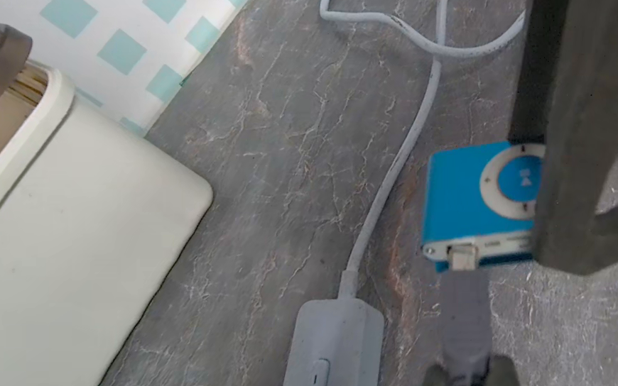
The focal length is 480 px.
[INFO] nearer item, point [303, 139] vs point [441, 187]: Point [441, 187].
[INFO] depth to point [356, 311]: 27.4 cm.
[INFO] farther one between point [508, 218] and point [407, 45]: Point [407, 45].
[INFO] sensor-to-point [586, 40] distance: 5.5 cm.
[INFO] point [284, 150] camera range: 39.7 cm.
